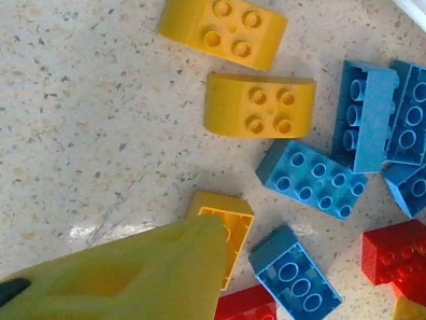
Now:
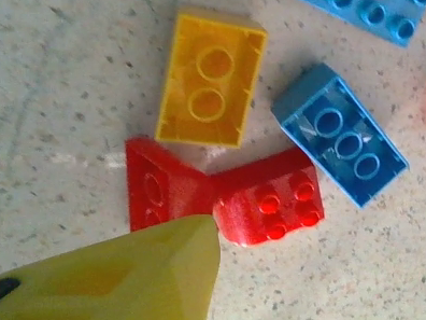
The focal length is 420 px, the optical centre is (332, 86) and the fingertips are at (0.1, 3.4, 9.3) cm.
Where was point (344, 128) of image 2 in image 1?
[299, 275]
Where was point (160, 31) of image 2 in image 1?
[181, 206]
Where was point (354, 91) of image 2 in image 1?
[308, 246]
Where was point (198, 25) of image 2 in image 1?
[211, 212]
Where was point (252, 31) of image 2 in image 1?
[245, 215]
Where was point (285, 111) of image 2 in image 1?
[259, 263]
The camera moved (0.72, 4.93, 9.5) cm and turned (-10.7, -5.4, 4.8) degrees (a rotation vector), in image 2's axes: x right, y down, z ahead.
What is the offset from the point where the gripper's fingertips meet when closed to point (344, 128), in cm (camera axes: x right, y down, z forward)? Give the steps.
Match in image 1: (299, 275)
Lens distortion: small
Corrected for the turn = (299, 275) rotated by (10.7, 5.4, -4.8) degrees = (351, 187)
Parallax in y = 187 - 128 = 59 px
Pixels from centre = 187 - 86 = 101 px
Depth = (focal length · move down - pixels from centre · move ahead) / parallax = (420 · 4.93 - 101 · 9.5) / 59 = (2070.6 - 959.5) / 59 = 1111.1 / 59 = 18.8 cm
Right of the camera = (x - centre x) · depth / focal length = (344 - 332) · 18.8 / 420 = 0.5 cm
Down from the camera = (y - centre y) · depth / focal length = (128 - 86) · 18.8 / 420 = 1.9 cm
Offset = (right, down, depth) - fingertips = (0.5, 1.9, 18.8) - (0.1, 3.4, 9.3) = (0.4, -1.5, 9.5) cm
Is that point where the fingertips would close? no
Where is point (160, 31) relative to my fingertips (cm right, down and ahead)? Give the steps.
Match in image 1: (181, 206)
Lens distortion: small
Corrected for the turn = (181, 206) rotated by (10.7, 5.4, -4.8) degrees = (236, 132)
Parallax in y = 132 - 31 = 101 px
Pixels from centre = 132 - 86 = 46 px
Depth = (focal length · move down - pixels from centre · move ahead) / parallax = (420 · 4.93 - 46 · 9.5) / 101 = (2070.6 - 437) / 101 = 1633.6 / 101 = 16.2 cm
Right of the camera = (x - centre x) · depth / focal length = (160 - 332) · 16.2 / 420 = -6.6 cm
Down from the camera = (y - centre y) · depth / focal length = (31 - 86) · 16.2 / 420 = -2.1 cm
Offset = (right, down, depth) - fingertips = (-6.6, -2.1, 16.2) - (0.1, 3.4, 9.3) = (-6.7, -5.5, 6.9) cm
Is that point where the fingertips would close? no
